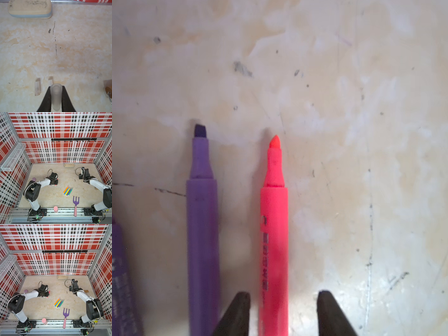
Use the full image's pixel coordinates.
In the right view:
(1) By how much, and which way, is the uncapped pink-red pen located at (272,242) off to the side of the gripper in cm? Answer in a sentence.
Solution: It comes to 0.5 centimeters to the left.
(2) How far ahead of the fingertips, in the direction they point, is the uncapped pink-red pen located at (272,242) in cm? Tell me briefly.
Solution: Around 2.3 centimeters to go.
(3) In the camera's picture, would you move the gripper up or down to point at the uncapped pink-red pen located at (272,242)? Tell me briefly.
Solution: Up.
